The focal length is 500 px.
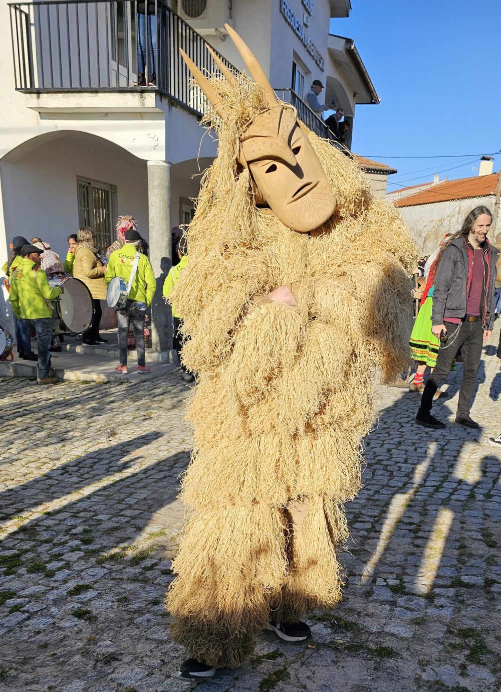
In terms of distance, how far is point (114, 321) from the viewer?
42.5 ft

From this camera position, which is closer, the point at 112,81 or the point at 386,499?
the point at 386,499

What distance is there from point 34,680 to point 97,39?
920 cm

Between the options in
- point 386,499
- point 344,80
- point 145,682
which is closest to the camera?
point 145,682

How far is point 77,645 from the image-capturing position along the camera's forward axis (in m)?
2.35

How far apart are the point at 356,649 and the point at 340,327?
1.49m

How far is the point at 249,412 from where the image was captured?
6.84 ft

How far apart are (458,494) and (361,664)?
2.17 meters

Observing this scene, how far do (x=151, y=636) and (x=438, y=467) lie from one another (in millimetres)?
3102

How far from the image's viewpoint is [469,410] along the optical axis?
5867 millimetres

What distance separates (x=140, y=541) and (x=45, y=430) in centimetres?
276

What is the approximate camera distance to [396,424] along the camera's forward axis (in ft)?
19.2

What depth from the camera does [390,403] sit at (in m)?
6.80

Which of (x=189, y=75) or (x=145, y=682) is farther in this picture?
(x=189, y=75)

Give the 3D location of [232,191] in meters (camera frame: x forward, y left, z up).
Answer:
(2.04, 0.07, 0.62)

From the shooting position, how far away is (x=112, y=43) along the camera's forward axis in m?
10.8

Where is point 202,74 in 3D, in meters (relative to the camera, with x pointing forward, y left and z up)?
(2.06, 0.20, 1.11)

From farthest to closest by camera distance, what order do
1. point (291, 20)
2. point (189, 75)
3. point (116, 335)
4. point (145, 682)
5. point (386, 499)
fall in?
point (291, 20), point (116, 335), point (189, 75), point (386, 499), point (145, 682)

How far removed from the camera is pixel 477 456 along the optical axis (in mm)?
4832

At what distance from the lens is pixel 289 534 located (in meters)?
2.29

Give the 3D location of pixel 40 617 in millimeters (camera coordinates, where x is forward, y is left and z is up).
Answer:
(2547, 1065, -1375)

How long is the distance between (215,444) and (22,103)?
28.1 ft

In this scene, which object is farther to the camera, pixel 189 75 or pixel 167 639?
pixel 189 75
